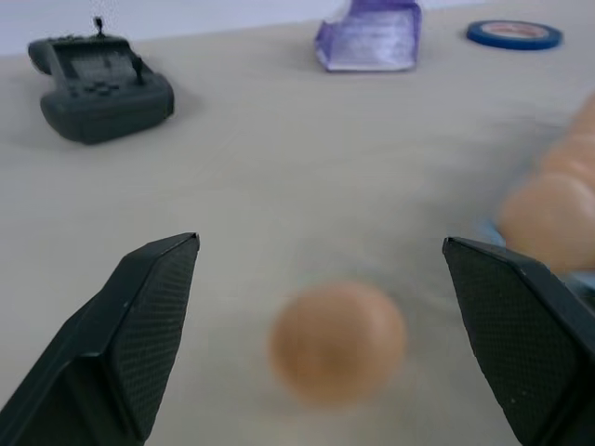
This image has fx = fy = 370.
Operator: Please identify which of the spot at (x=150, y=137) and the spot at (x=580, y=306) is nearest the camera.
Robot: spot at (x=580, y=306)
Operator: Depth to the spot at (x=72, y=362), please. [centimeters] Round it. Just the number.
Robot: 5
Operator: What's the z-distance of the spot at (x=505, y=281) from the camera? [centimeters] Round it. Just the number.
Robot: 7
